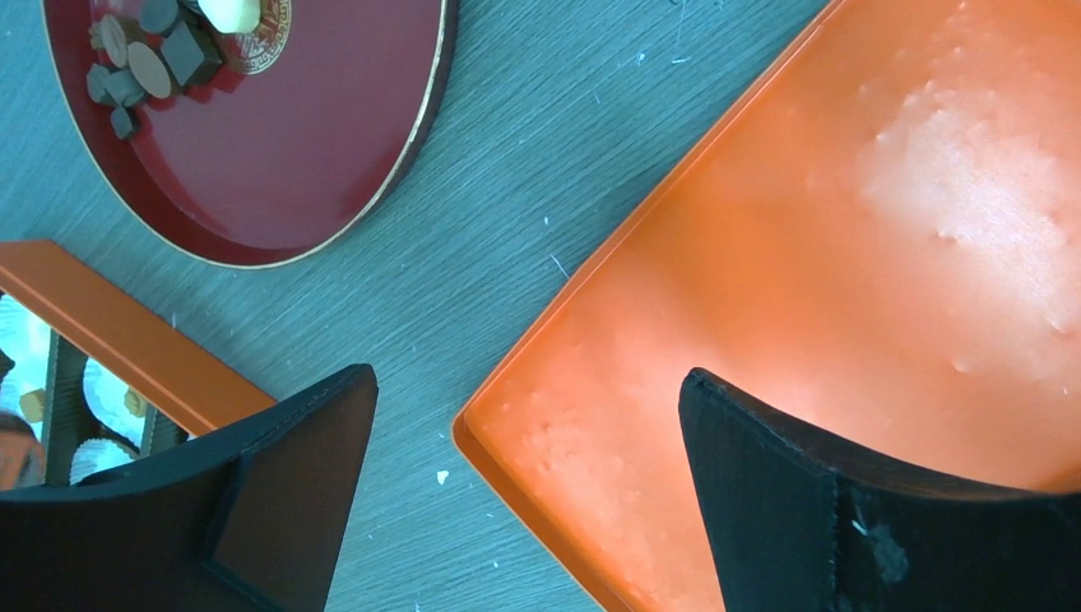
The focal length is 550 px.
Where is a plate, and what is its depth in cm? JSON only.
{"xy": [264, 158], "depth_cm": 34.0}
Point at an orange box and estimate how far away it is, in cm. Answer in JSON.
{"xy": [843, 262], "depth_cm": 23.5}
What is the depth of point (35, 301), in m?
0.38
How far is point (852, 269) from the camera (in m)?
0.23
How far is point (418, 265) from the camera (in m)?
0.32
